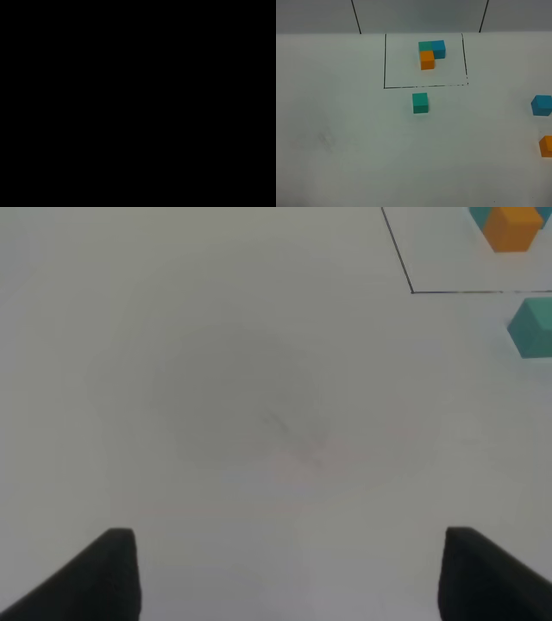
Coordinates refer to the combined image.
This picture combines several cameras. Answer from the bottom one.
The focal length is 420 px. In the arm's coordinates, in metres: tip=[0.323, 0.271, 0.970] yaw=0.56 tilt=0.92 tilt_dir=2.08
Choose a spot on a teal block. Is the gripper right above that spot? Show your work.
Teal block: pixel (535, 327)
Where the gripper would land: (260, 612)
Error right in the image ≈ 0.205 m
Error up in the image ≈ 0.196 m
Image right, in the arm's axes = (cos(yaw), sin(yaw)) = (cos(0.56), sin(0.56)) = (0.847, 0.531)
Image up, in the arm's axes = (-sin(yaw), cos(yaw)) = (-0.531, 0.847)
Move = error right × image right + error up × image up = 0.205 × (0.847, 0.531) + 0.196 × (-0.531, 0.847) = (0.070, 0.275) m
Target = tip + move = (0.323, 0.271) + (0.070, 0.275) = (0.393, 0.546) m
Length of the move = √(0.070² + 0.275²) = 0.284 m
Lined up (within 0.02 m)? 0.284 ≥ 0.02, so no
